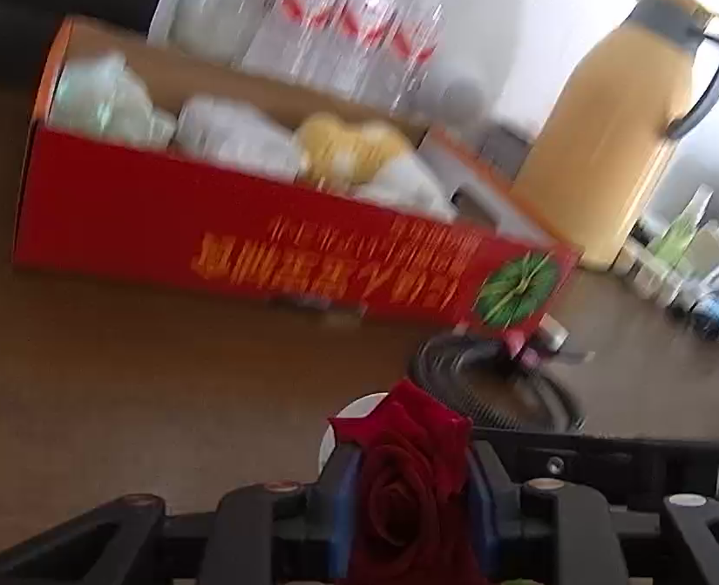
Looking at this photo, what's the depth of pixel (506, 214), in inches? 18.5 inches
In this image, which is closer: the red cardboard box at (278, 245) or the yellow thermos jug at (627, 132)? the red cardboard box
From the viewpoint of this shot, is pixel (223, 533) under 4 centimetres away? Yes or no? no
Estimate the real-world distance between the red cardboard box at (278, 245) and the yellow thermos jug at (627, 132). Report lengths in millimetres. 436 millimetres
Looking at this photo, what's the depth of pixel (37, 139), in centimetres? 24.0 centimetres
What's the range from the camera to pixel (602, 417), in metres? 0.379 metres
